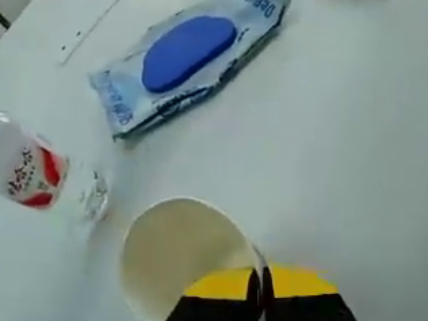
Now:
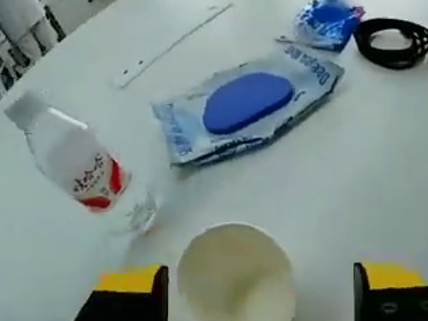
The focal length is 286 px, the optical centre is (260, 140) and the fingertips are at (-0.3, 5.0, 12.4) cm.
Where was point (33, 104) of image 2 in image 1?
out of view
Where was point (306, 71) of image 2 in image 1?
[249, 6]
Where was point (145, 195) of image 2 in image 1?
[93, 177]
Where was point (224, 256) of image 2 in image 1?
[173, 236]
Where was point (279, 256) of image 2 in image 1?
[231, 229]
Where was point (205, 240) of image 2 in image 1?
[146, 222]
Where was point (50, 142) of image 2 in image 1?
out of view
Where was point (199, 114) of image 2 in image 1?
[138, 74]
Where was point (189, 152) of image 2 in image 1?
[130, 119]
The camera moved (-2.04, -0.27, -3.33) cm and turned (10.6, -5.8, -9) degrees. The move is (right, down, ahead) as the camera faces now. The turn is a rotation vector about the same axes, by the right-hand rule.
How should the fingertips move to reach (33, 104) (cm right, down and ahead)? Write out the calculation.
Same point in image 1: out of view, so can't triangulate
Estimated depth ≈ 14.3 cm
Right of the camera ≈ -15.0 cm
Down from the camera ≈ -2.3 cm
Offset = (right, down, depth) − fingertips = (-15.0, -2.3, 14.3) − (-0.3, 5.0, 12.4) = (-14.7, -7.3, 1.9) cm
Is that point where the fingertips would close? no
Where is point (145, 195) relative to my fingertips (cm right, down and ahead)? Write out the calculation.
Same point in image 1: (93, 177)
Lens distortion: too large to triangulate
Estimated depth ≈ 25.1 cm
Right of the camera ≈ -10.8 cm
Down from the camera ≈ 5.2 cm
Offset = (right, down, depth) − fingertips = (-10.8, 5.2, 25.1) − (-0.3, 5.0, 12.4) = (-10.5, 0.2, 12.7) cm
Is that point where the fingertips would close? no
